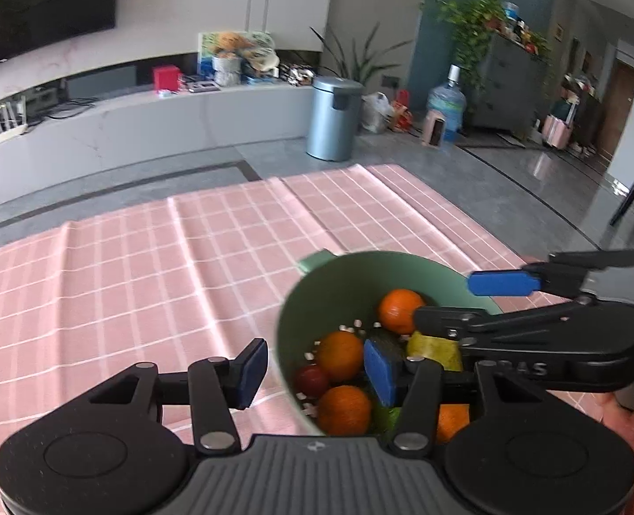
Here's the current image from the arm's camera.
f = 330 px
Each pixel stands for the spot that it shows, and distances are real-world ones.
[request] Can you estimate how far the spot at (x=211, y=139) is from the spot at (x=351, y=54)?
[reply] Roughly 1.06 m in a straight line.
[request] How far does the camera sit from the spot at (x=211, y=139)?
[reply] I'd estimate 1.54 m.
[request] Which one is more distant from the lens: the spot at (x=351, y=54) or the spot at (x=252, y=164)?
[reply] The spot at (x=351, y=54) is the more distant one.
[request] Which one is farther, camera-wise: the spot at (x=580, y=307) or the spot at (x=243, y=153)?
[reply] The spot at (x=243, y=153).
